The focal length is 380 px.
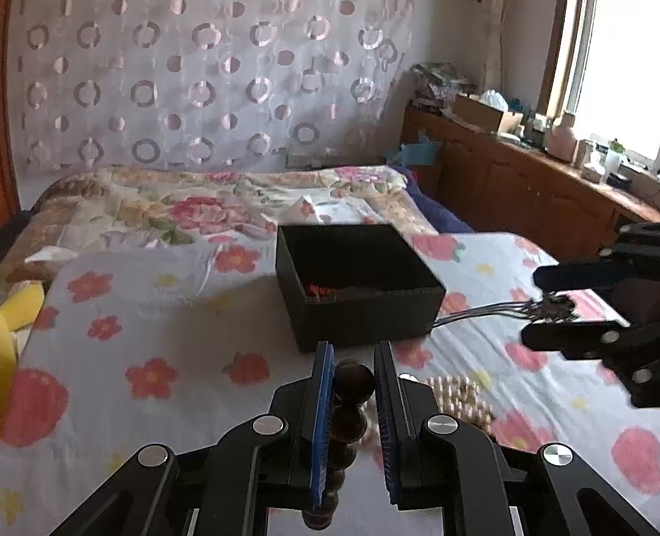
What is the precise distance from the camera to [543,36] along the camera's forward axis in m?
1.577

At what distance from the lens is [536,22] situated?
158.6 cm

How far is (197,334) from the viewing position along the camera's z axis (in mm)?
311

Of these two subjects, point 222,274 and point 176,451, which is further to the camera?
point 222,274

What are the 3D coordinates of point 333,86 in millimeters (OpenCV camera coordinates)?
(11, -1046, 2000)

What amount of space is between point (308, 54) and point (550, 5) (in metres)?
1.441

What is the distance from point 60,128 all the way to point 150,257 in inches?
72.79

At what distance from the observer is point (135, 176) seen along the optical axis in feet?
3.936

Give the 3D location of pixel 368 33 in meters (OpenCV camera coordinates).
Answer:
(0.202, -1.359, 1.866)

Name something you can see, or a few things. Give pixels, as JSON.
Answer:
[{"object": "box", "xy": [358, 286]}]

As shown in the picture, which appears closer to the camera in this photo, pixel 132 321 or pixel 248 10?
pixel 132 321

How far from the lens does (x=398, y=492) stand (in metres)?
0.061

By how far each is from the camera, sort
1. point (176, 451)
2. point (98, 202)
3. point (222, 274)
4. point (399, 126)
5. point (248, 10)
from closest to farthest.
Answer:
1. point (176, 451)
2. point (222, 274)
3. point (98, 202)
4. point (248, 10)
5. point (399, 126)

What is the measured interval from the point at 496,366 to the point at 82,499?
35.0 centimetres

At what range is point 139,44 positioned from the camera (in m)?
1.493

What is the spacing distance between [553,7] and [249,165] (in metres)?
2.026

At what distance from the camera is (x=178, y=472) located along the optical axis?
6.4cm

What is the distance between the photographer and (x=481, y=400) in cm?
28.1
